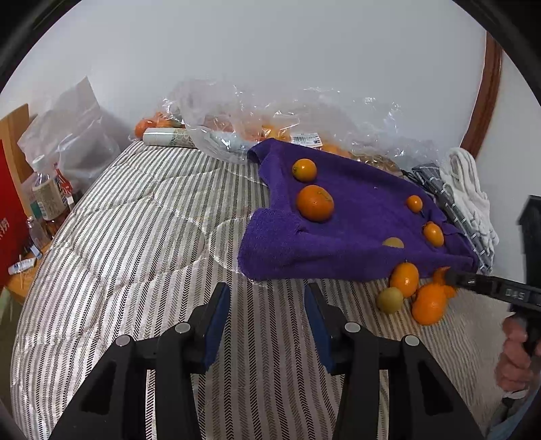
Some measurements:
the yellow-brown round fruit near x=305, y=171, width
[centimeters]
3
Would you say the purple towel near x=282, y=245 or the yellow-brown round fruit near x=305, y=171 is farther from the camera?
yellow-brown round fruit
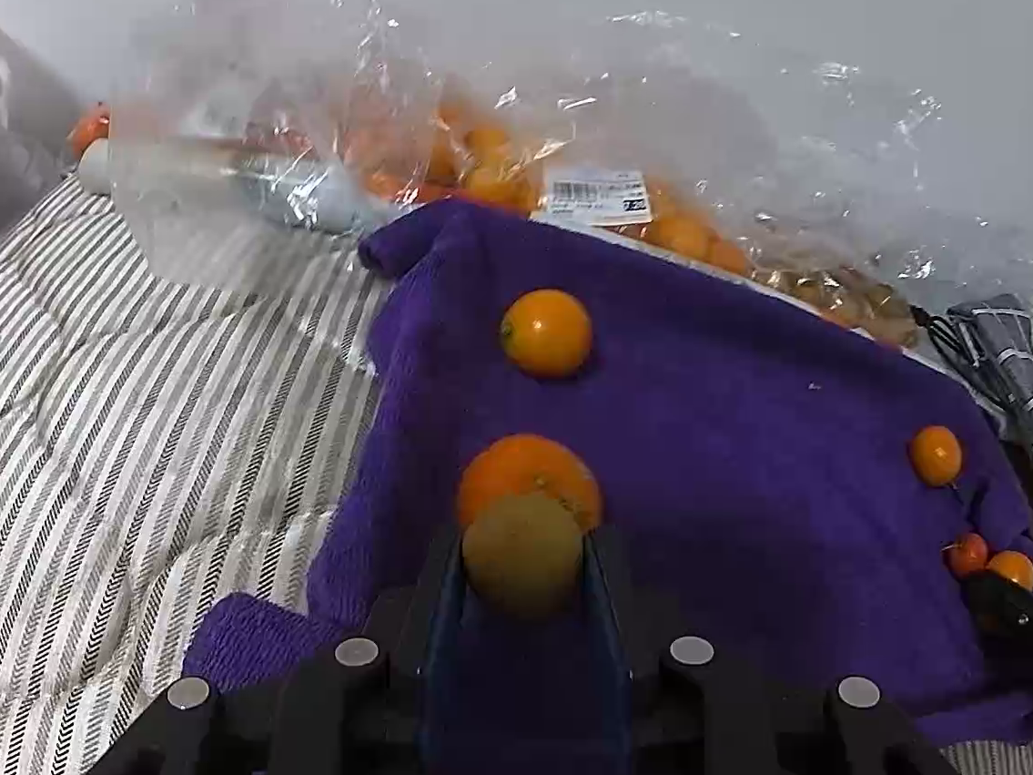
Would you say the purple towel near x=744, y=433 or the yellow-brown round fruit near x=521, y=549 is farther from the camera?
purple towel
